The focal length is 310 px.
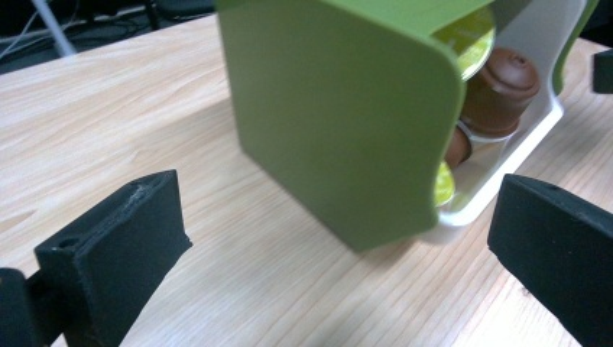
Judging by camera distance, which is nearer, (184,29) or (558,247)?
(558,247)

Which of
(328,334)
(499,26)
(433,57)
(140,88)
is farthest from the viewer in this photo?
(140,88)

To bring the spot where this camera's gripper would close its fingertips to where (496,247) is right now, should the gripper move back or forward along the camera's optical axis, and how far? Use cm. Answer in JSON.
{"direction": "back", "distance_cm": 3.2}

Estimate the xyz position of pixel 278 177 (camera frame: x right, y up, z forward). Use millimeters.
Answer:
(-19, -2, 210)

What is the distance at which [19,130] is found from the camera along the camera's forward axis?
9.81 inches

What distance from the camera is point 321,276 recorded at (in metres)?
0.176

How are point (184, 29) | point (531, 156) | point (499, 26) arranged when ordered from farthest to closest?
point (184, 29), point (531, 156), point (499, 26)

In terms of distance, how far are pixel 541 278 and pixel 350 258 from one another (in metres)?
0.121

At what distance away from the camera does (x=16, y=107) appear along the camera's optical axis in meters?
0.268

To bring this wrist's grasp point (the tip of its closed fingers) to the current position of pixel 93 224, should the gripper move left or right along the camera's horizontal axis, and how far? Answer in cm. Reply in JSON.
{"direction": "left", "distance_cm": 5.2}

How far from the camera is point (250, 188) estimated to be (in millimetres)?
215

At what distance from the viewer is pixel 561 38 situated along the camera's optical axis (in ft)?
0.554

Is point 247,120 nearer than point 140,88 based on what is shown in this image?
Yes

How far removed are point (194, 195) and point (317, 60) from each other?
13.0 cm

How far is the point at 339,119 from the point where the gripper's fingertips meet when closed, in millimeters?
37

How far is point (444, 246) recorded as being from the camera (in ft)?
0.622

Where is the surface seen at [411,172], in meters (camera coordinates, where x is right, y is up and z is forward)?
(0.039, 0.000, 0.116)

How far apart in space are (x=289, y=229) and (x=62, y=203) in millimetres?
151

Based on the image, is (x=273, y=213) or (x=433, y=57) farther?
(x=273, y=213)

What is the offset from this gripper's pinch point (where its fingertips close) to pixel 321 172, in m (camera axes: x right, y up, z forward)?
(-0.002, 0.008, 0.053)

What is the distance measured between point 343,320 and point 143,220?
12.4 centimetres

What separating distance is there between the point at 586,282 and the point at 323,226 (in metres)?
0.145

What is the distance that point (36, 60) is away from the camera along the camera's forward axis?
1.533 m

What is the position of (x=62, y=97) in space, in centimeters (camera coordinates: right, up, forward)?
(-21.9, 6.8, 27.9)

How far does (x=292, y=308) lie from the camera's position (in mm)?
164

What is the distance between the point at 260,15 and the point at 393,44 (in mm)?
73

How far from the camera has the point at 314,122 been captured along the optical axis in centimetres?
14.9
